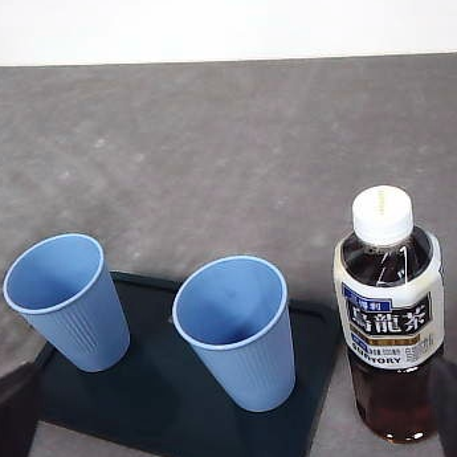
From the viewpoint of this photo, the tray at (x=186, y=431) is 19 inches away.
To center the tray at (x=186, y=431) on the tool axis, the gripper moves 2 inches to the left and 10 inches down.
